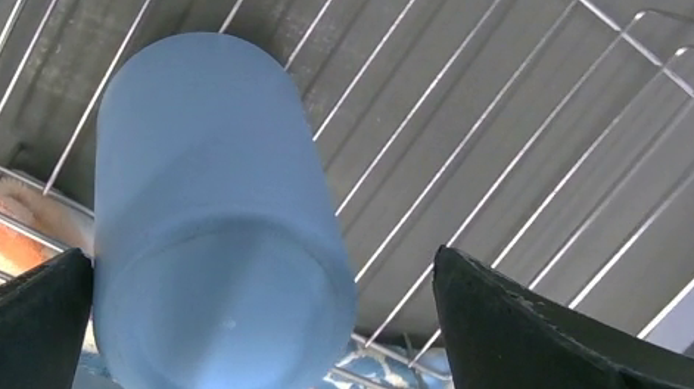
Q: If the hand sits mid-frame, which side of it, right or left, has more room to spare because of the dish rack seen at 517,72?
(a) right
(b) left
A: (b)
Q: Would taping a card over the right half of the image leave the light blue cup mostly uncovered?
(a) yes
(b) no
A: (a)
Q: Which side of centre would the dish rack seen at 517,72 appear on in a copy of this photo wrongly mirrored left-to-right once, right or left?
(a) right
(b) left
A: (b)
